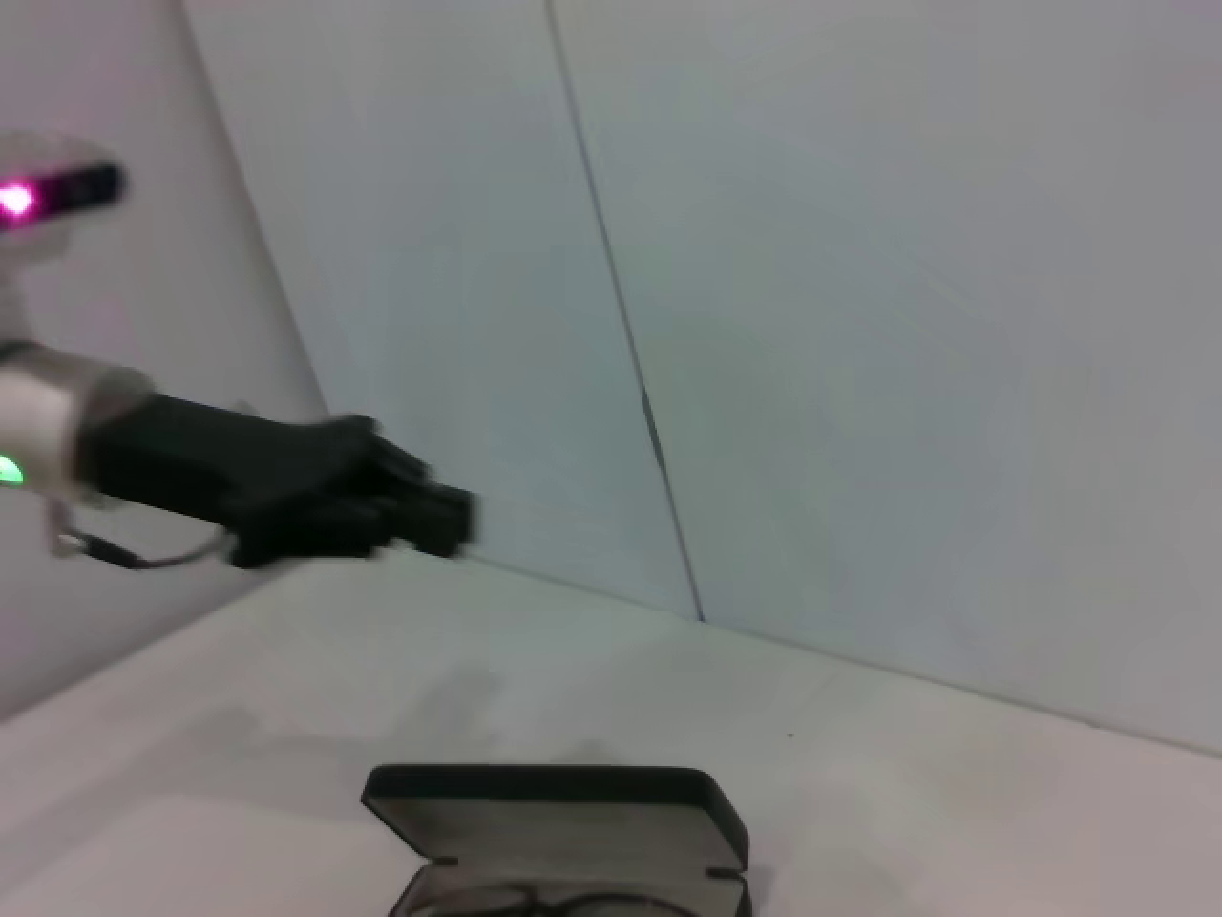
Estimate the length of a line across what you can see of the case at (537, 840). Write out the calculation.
Physical span: about 15.9 cm
Opposite edges: (403, 840), (749, 840)
Span in the image = 749 - 403 = 346 px
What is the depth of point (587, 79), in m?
0.606
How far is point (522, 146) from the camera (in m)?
0.666
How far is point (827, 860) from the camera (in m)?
0.522
